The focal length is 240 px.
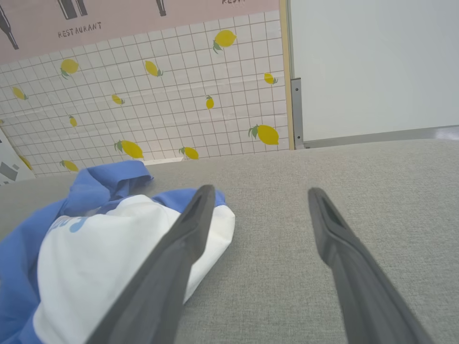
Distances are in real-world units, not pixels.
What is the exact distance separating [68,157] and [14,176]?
0.336 m

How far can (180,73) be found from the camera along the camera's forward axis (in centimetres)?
81.6

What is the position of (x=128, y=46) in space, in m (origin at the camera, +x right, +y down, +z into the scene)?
(-0.330, -0.415, 0.801)

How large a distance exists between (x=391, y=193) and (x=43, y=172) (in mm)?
1356

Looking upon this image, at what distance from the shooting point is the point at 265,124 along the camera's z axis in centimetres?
85.3

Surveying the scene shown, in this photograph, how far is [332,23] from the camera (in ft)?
2.620

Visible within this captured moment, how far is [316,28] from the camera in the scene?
0.815 m

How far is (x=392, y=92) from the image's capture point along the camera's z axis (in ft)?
2.865

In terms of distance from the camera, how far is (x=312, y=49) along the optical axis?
0.851 meters

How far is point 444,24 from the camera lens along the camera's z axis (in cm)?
73.3

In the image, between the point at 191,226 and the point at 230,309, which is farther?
the point at 230,309

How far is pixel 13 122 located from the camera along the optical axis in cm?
103.1

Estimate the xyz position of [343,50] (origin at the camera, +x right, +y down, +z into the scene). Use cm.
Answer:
(42.8, -45.6, 83.4)

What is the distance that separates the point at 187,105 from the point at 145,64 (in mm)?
185

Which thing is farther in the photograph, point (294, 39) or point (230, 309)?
point (294, 39)

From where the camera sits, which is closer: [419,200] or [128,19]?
[419,200]

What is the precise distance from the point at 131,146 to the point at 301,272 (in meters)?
0.944
